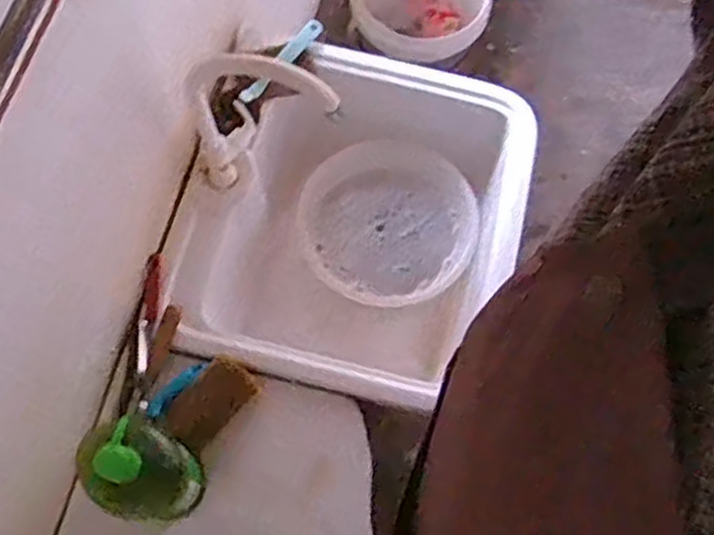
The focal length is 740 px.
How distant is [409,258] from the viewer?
1187 millimetres

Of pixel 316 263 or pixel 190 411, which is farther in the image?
pixel 316 263

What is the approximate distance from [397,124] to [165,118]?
383 millimetres

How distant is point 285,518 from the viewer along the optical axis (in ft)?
3.12

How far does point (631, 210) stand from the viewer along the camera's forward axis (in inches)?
9.43

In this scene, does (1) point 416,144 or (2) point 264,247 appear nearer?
(2) point 264,247

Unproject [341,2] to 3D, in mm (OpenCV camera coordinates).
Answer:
(-41, -692, 1942)

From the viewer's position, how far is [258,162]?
1082mm

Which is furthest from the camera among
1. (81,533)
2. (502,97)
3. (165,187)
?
(502,97)

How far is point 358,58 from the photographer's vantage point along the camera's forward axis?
113.3 centimetres

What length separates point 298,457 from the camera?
0.96 meters

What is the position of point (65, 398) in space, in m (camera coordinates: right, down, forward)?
(-0.385, 0.174, 0.984)

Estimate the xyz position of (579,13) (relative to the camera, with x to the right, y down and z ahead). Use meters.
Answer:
(0.666, -0.760, 2.225)

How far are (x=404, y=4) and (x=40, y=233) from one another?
1242mm

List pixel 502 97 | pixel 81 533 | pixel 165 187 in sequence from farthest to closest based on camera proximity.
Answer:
pixel 502 97, pixel 165 187, pixel 81 533

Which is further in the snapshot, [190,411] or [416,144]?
[416,144]

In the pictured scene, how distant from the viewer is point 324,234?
3.814 ft

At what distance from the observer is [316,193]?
1.18 meters

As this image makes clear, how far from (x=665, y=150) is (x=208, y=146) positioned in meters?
0.83

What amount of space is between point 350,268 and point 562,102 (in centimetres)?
106.6

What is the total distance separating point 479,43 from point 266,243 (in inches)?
40.89

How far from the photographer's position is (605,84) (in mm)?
2048

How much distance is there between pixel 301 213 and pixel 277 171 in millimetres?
80
